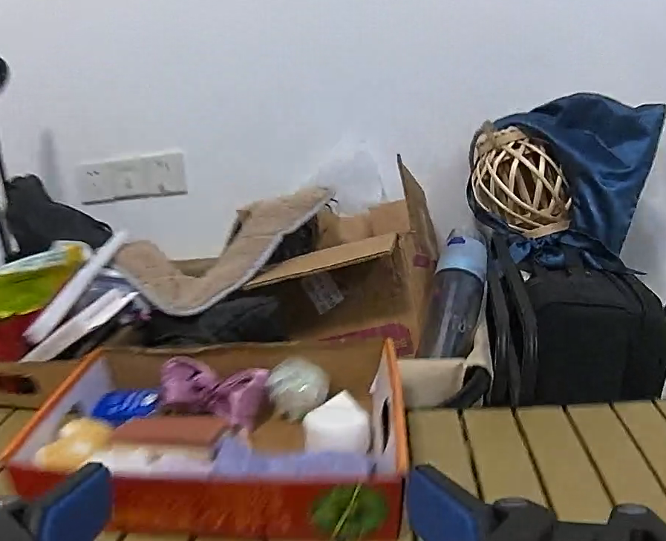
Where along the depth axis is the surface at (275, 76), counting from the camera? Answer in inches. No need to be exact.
The surface at (275, 76) sits about 40 inches away.
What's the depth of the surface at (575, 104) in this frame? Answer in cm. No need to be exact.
Somewhere near 84 centimetres.
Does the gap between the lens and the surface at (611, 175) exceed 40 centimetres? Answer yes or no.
yes
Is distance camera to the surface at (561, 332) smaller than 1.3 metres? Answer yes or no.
yes
